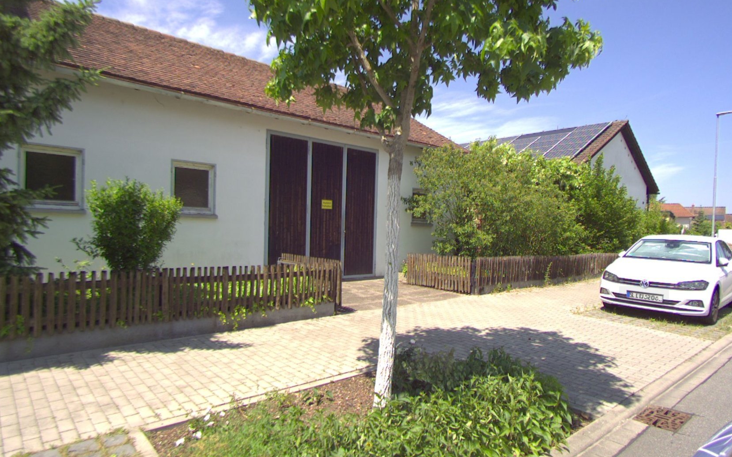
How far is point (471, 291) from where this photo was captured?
9.65 metres

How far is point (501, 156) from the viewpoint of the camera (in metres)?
13.0

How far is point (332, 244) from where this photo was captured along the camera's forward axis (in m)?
10.4

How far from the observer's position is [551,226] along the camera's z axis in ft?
39.9

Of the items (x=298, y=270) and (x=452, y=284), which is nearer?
(x=298, y=270)

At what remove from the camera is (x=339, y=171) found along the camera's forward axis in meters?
10.5

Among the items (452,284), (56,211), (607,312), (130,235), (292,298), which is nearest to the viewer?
(130,235)

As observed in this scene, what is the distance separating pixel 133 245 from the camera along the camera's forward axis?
5384mm

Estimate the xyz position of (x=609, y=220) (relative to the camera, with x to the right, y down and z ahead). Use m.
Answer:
(8.56, -0.26, 15.51)

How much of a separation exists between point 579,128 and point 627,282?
57.3 ft

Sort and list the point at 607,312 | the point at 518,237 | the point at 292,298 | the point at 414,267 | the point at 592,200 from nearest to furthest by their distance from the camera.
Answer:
the point at 292,298, the point at 607,312, the point at 414,267, the point at 518,237, the point at 592,200

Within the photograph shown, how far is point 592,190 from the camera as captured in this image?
15522 mm

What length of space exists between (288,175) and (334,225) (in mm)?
1644

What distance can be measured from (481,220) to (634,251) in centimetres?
324

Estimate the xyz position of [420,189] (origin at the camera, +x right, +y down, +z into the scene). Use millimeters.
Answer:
(1555, -1077, 12507)

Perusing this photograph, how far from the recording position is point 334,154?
10423 millimetres

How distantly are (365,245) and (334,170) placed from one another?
6.57 ft

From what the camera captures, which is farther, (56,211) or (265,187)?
(265,187)

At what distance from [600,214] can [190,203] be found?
13445mm

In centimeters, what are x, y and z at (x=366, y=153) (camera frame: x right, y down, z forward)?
(1, -182, 1104)

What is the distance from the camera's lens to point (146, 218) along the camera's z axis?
18.7ft

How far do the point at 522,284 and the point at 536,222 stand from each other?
5.21ft

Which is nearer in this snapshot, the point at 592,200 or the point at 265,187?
the point at 265,187
